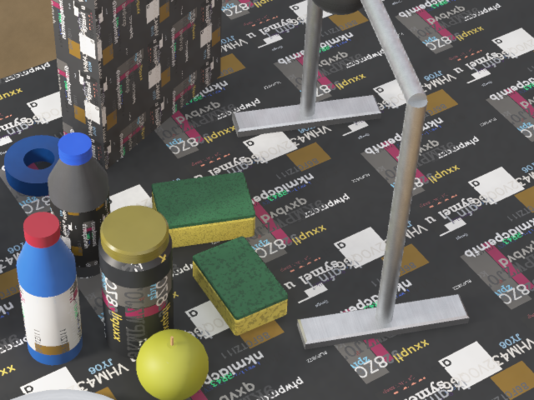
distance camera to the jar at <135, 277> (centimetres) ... 118
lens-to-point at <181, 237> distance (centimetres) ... 135
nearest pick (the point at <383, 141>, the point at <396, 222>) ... point at <396, 222>
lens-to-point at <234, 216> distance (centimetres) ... 135
